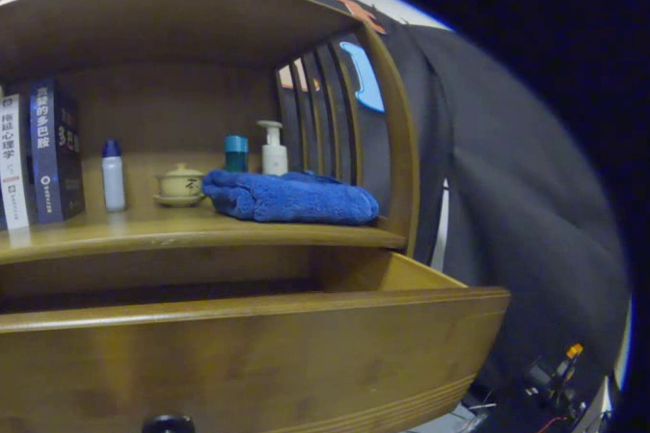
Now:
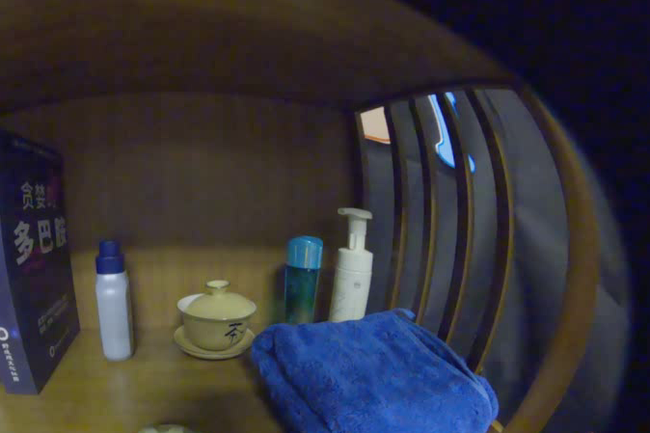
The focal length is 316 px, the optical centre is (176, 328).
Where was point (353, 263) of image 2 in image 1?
[272, 152]
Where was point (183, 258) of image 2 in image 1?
[158, 160]
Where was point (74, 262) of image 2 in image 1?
[83, 163]
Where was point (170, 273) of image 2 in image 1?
[149, 167]
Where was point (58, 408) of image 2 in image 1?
[78, 222]
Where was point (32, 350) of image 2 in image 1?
[62, 194]
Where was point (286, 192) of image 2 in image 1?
[226, 119]
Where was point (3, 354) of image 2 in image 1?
[44, 194]
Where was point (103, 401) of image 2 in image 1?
[107, 218]
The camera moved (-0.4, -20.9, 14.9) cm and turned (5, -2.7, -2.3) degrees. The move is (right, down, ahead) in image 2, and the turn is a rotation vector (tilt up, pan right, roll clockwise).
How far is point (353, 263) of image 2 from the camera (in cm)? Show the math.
In image 1: (272, 152)
Lens distortion: too large to triangulate
Depth ≈ 31.0 cm
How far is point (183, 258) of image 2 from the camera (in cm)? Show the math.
In image 1: (158, 160)
Lens distortion: too large to triangulate
Depth ≈ 38.3 cm
